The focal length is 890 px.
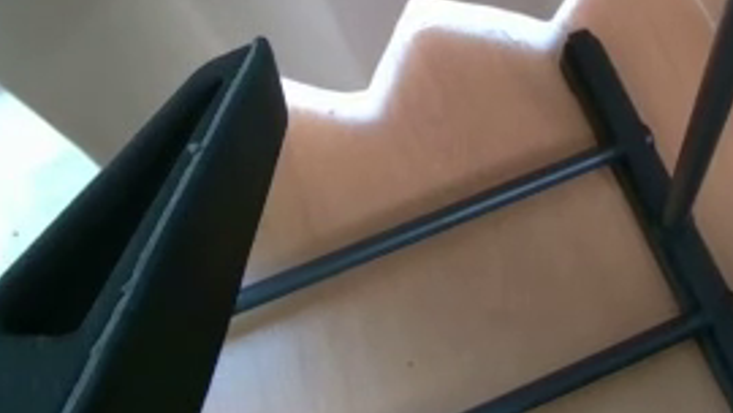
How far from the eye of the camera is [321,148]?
817 millimetres

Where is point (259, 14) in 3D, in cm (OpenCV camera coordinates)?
(-8.2, -15.1, 71.1)

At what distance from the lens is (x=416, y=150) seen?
0.794m

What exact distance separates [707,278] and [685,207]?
0.078 m

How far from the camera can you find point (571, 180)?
29.35 inches

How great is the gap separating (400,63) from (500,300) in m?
0.250

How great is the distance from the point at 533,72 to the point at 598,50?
65 mm

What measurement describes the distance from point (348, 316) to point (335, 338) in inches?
0.78

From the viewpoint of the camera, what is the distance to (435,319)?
72.7 centimetres

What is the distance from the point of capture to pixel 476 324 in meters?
0.717

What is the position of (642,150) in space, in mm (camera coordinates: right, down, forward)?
(228, -46, 716)

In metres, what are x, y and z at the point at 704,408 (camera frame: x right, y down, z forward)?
(0.252, 0.153, 0.651)

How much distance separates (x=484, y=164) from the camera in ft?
2.536

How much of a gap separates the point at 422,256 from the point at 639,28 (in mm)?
295

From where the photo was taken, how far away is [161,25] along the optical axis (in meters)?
0.706

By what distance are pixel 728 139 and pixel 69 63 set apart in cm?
52.6

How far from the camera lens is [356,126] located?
819 millimetres

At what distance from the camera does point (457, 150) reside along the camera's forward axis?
2.573 ft
